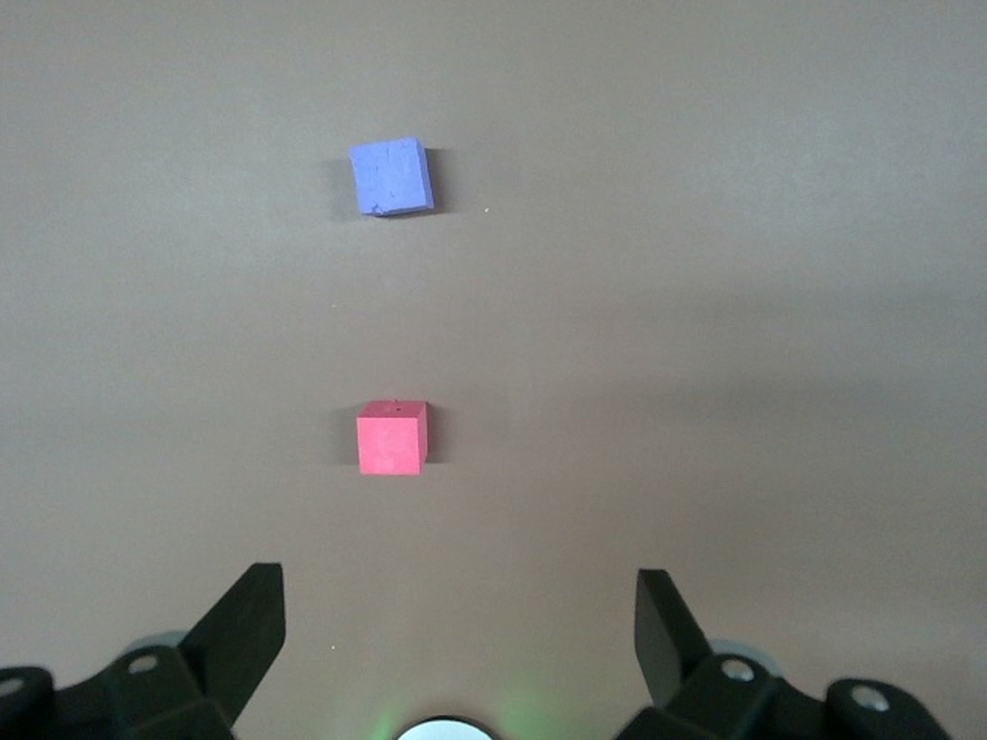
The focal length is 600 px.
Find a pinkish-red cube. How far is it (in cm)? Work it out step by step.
Position in the image: (392, 427)
Endpoints: (392, 401), (392, 474)
Apparent span = 474 − 401 = 73 px
Actual span ≈ 7.4 cm
Depth = focal length × actual span / apparent span = 600 × 7.4 / 73 = 60.8 cm
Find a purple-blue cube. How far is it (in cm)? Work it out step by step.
Position in the image: (389, 168)
Endpoints: (386, 142), (397, 214)
Apparent span = √((397 − 386)² + (214 − 142)²) = 73 px
Actual span ≈ 6.2 cm
Depth = focal length × actual span / apparent span = 600 × 6.2 / 73 = 51.0 cm
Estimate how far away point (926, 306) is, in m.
0.60
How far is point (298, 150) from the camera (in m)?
0.58
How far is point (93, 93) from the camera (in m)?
0.57
